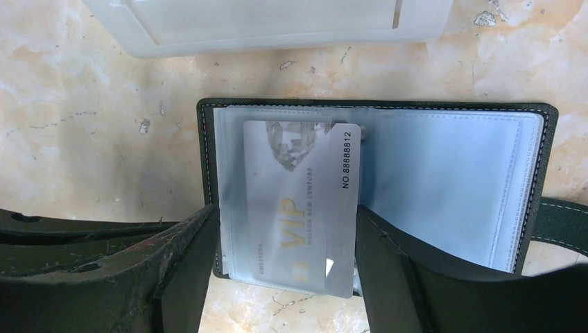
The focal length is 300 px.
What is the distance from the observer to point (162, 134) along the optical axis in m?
0.164

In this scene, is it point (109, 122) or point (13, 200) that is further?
point (13, 200)

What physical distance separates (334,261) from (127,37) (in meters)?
0.131

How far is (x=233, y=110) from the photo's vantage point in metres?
0.146

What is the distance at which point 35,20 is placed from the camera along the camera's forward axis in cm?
16.1

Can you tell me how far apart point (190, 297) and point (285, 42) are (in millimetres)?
98

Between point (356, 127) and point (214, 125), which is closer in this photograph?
point (356, 127)

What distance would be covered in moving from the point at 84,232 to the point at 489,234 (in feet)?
0.583

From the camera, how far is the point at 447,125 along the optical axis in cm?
12.9

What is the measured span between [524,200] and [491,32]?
7.3 cm

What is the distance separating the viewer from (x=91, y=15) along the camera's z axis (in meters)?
0.154

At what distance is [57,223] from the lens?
0.127m

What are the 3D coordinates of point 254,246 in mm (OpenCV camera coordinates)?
(-21, 41, 158)

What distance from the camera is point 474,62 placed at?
12.7 cm

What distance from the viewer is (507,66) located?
125 millimetres

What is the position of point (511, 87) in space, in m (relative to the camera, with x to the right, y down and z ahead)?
(0.093, -0.035, 0.127)

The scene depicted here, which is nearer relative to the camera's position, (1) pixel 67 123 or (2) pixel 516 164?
(2) pixel 516 164
